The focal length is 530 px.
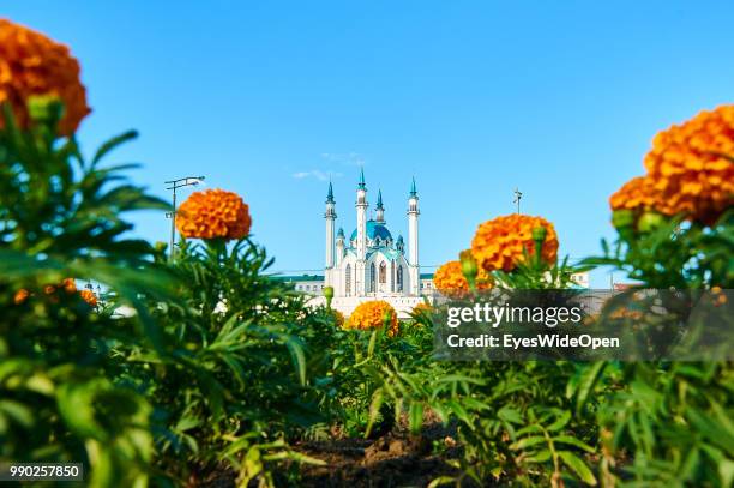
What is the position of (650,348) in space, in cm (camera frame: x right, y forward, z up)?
(89, 168, -33)

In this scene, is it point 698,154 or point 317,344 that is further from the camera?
point 317,344

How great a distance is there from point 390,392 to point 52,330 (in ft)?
3.94

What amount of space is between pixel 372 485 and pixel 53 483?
6.93 ft

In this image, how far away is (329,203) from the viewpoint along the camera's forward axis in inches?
2499

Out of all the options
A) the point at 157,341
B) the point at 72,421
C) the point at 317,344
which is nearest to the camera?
the point at 72,421

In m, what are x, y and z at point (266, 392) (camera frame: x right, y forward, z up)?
(-0.43, 2.29, -0.64)

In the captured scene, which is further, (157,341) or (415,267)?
(415,267)

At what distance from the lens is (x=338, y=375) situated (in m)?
3.32

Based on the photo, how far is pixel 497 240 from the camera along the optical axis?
2.14 meters

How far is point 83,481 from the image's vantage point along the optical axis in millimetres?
1267

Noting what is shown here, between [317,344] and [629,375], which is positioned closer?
[629,375]

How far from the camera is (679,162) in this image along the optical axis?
59.0 inches

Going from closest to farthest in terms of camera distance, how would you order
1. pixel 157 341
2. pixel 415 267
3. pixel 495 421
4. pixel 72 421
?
pixel 72 421 → pixel 157 341 → pixel 495 421 → pixel 415 267

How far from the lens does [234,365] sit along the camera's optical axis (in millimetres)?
1828

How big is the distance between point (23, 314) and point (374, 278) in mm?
59905

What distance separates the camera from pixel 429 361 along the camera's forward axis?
2.53 meters

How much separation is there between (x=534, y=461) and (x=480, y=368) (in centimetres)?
38

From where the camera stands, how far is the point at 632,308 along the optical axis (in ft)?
5.43

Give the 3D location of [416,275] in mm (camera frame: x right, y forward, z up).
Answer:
(5768, 61844, -3613)

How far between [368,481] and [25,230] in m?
2.37

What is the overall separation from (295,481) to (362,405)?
182cm

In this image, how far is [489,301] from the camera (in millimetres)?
2240
